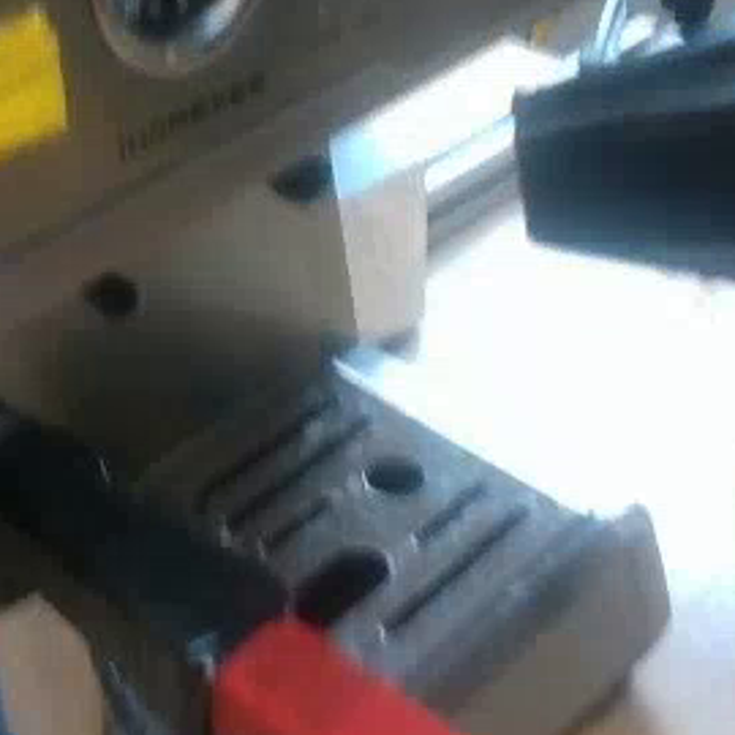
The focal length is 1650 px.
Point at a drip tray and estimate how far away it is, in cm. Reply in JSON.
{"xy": [513, 605], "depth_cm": 46.6}
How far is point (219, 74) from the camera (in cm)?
32.2
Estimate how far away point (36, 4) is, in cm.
28.0
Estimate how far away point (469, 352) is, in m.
0.66
